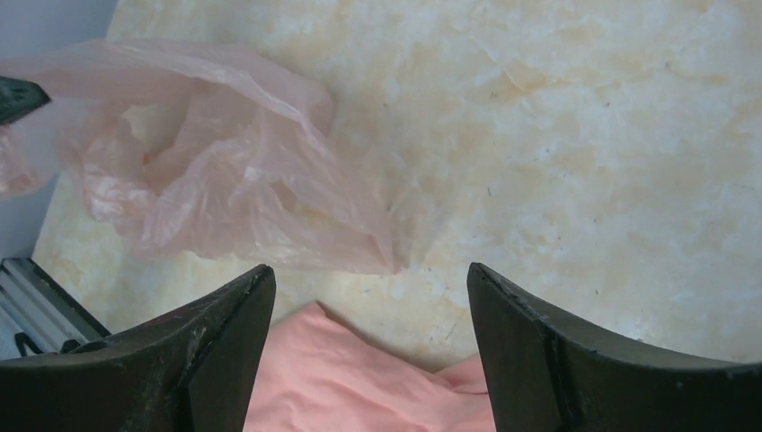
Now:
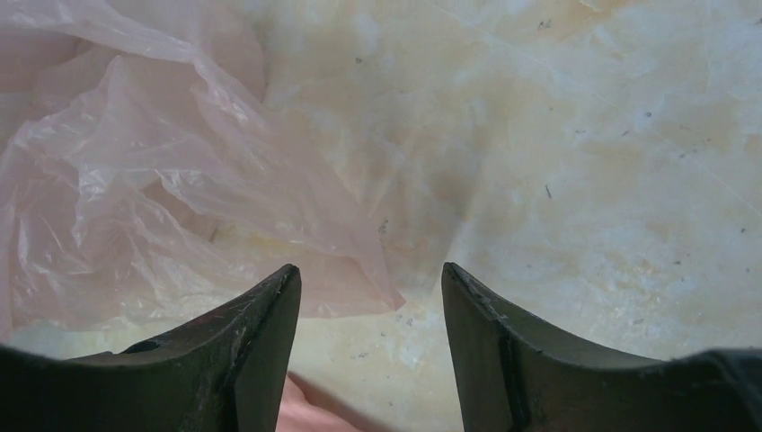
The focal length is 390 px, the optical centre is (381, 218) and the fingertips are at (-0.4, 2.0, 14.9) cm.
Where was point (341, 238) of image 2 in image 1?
[367, 222]
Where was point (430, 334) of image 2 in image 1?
[411, 277]
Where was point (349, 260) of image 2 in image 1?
[369, 236]
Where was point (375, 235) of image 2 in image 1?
[385, 217]
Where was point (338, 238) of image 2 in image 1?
[365, 222]
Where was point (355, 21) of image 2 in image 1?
[385, 81]
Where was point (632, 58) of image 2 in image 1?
[540, 117]
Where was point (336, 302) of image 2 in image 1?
[359, 264]
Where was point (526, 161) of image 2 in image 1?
[477, 172]
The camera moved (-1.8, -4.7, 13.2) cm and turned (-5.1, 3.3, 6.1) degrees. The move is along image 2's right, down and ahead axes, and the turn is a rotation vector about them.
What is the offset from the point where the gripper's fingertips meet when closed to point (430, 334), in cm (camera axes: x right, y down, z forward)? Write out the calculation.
Match in image 1: (411, 277)
Lens distortion: small
With the camera's turn undone = (411, 277) rotated by (5.1, -3.3, -6.1) degrees = (393, 240)
Disparity in y = 240 − 334 = -94 px
Pixels from centre = 240 − 218 = 22 px
Depth = (focal length × move down − pixels from centre × move ahead) ÷ disparity = (390 × (-4.7) − 22 × 13.2) ÷ (-94) = (-1833 − 290.4) ÷ (-94) = -2123.4 ÷ (-94) = 22.6 cm
Right of the camera = (x − centre x) × depth ÷ focal length = (430 − 381) × 22.6 ÷ 390 = 2.8 cm
Down from the camera = (y − centre y) × depth ÷ focal length = (334 − 218) × 22.6 ÷ 390 = 6.7 cm
Offset = (right, down, depth) − fingertips = (2.8, 6.7, 22.6) − (-0.4, 2.0, 14.9) = (3.2, 4.7, 7.7) cm
Between the fingers? no
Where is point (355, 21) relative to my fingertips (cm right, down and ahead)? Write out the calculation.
Match in image 1: (385, 81)
Lens distortion: small
With the camera's turn undone = (385, 81) rotated by (5.1, -3.3, -6.1) degrees = (345, 42)
Disparity in y = 42 − 21 = 21 px
Pixels from centre = 42 − 218 = -176 px
Depth = (focal length × move down − pixels from centre × move ahead) ÷ disparity = (390 × (-4.7) − (-176) × 13.2) ÷ 21 = (-1833 − (-2323.2)) ÷ 21 = 490.2 ÷ 21 = 23.3 cm
Right of the camera = (x − centre x) × depth ÷ focal length = (355 − 381) × 23.3 ÷ 390 = -1.6 cm
Down from the camera = (y − centre y) × depth ÷ focal length = (21 − 218) × 23.3 ÷ 390 = -11.8 cm
Offset = (right, down, depth) − fingertips = (-1.6, -11.8, 23.3) − (-0.4, 2.0, 14.9) = (-1.2, -13.8, 8.4) cm
Between the fingers? no
